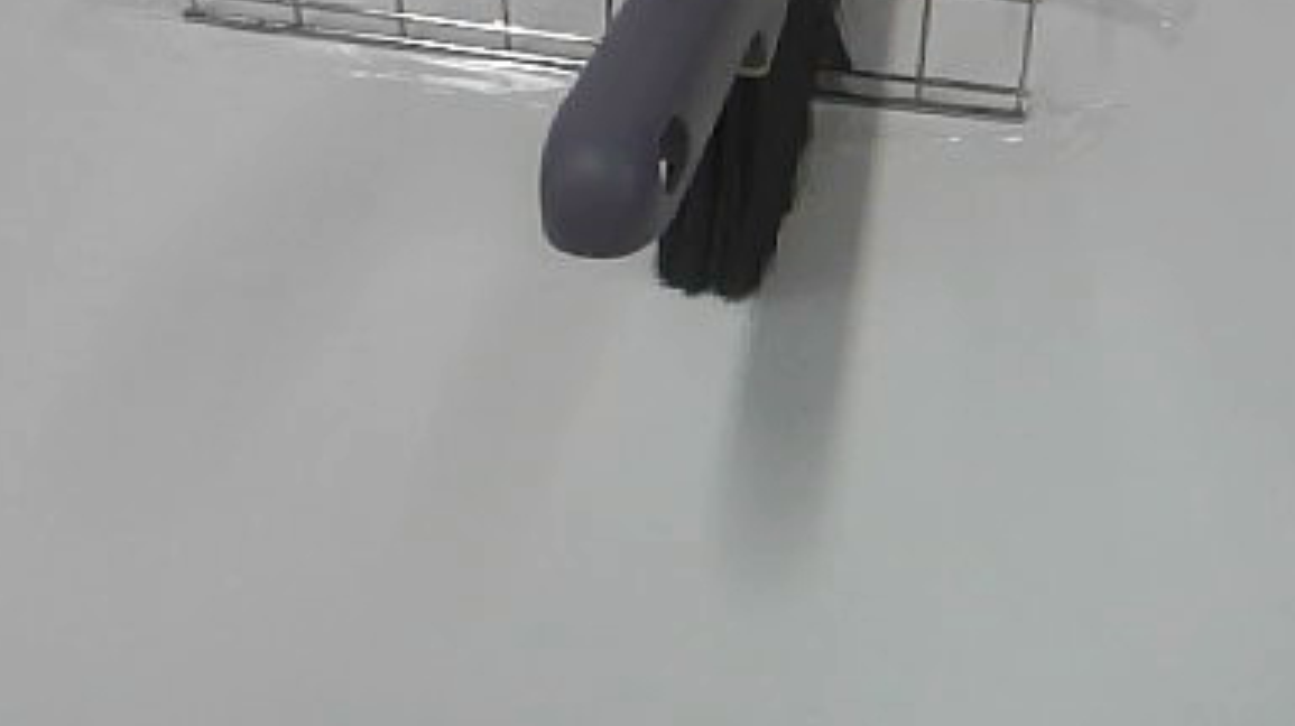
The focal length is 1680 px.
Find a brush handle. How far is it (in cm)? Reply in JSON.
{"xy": [697, 25], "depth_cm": 40.8}
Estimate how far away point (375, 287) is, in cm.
51.7
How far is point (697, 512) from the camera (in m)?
0.469
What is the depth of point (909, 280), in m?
0.541
